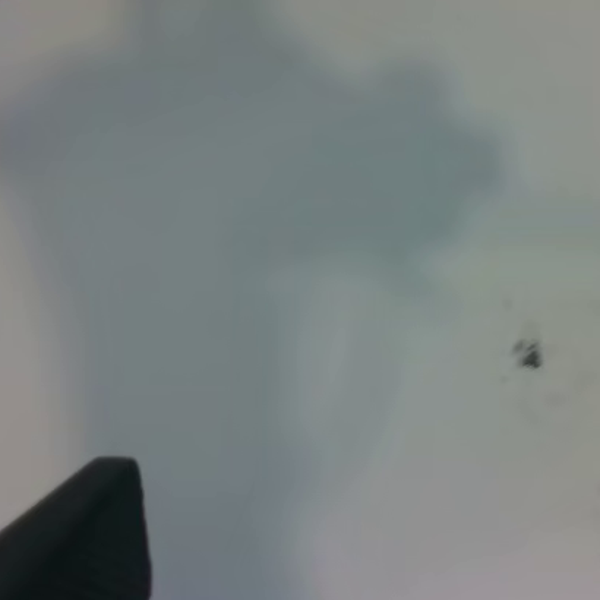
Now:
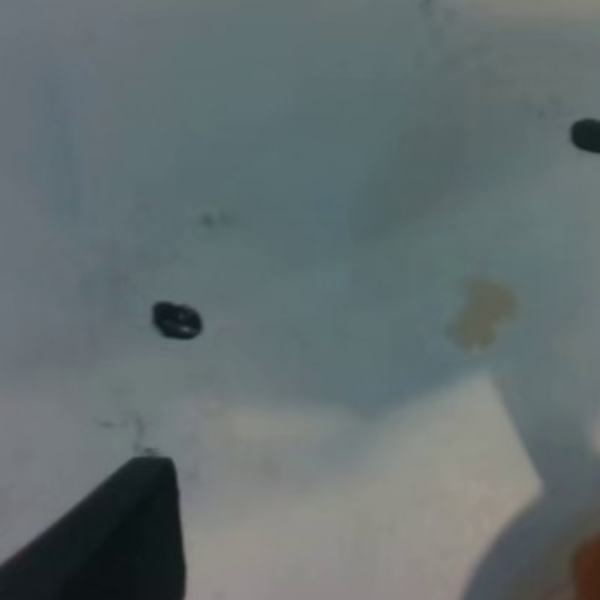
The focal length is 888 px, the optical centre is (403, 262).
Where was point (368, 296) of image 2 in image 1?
out of view
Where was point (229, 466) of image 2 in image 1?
out of view
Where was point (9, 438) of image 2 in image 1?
[598, 343]
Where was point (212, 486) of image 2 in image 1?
out of view
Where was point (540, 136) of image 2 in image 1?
out of view
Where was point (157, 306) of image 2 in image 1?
out of view
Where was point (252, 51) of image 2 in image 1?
out of view
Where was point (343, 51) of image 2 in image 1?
out of view
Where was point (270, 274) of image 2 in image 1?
out of view
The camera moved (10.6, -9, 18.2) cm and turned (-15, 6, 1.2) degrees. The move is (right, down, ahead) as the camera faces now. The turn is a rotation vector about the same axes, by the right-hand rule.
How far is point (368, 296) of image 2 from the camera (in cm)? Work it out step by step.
Same point in image 1: out of view, so can't triangulate
Depth ≈ 15.5 cm
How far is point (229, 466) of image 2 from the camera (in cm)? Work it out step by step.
Same point in image 1: out of view, so can't triangulate
Depth ≈ 15.8 cm
